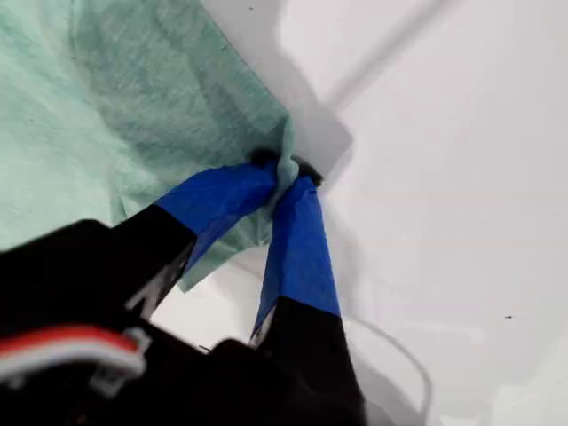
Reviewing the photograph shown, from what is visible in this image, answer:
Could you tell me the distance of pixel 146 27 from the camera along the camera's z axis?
0.137 metres

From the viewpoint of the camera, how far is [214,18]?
13.6 centimetres

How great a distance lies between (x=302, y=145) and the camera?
0.501 feet

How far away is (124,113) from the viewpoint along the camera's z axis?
0.151 meters
